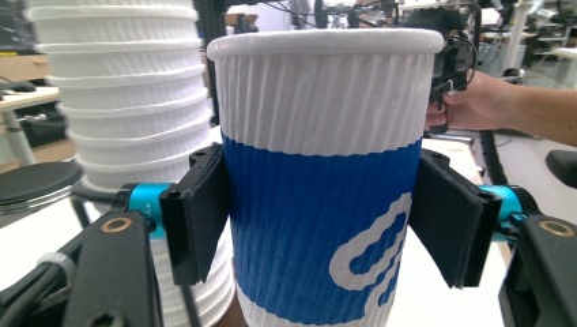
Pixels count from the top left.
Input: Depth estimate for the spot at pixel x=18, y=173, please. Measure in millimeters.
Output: Around 1032 mm
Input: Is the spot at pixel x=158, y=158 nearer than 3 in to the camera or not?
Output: No
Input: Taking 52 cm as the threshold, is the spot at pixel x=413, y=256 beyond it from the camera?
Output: No
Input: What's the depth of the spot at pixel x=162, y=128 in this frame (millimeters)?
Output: Around 150 mm
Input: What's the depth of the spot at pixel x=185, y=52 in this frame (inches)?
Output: Around 6.0 in
